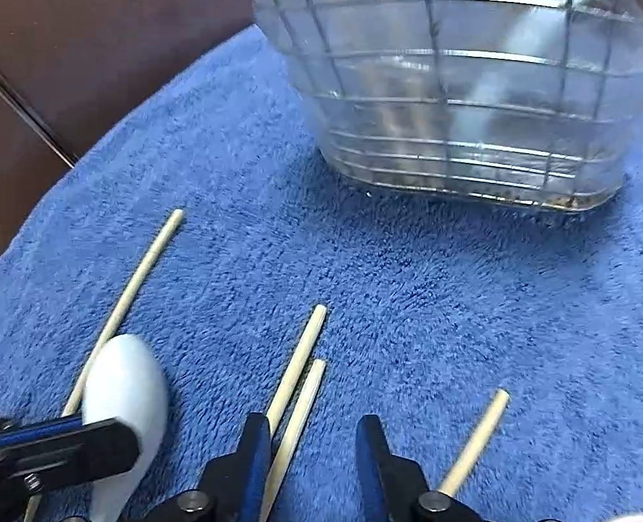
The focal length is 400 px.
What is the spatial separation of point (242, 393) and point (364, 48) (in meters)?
0.141

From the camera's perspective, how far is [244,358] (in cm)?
16.7

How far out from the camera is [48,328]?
210 mm

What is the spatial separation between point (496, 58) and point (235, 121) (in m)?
0.191

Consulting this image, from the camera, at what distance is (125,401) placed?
0.132 m

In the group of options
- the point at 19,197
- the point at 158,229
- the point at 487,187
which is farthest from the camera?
the point at 19,197

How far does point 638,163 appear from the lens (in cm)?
16.6

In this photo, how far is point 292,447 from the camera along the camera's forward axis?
0.454 ft

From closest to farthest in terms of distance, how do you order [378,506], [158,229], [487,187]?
[378,506] < [487,187] < [158,229]

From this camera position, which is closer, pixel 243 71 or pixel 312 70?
pixel 312 70

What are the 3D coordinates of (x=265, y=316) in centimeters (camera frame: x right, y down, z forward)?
(-2.5, 2.4, 17.5)

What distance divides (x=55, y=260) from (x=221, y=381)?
17.0 cm

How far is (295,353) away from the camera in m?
0.158

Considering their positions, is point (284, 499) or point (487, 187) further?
point (487, 187)

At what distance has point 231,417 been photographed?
0.154 meters

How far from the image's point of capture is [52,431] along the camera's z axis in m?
0.104

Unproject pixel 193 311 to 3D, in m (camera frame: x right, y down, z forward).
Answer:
(-0.063, 0.023, 0.188)

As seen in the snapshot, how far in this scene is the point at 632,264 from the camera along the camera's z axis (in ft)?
0.459

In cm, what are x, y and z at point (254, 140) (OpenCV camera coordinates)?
(-4.1, -7.7, 24.2)

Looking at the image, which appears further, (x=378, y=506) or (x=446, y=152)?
(x=446, y=152)

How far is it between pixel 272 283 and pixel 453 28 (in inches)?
5.16

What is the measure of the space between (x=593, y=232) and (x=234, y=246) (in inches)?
6.94

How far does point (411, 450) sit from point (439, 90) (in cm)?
12.8
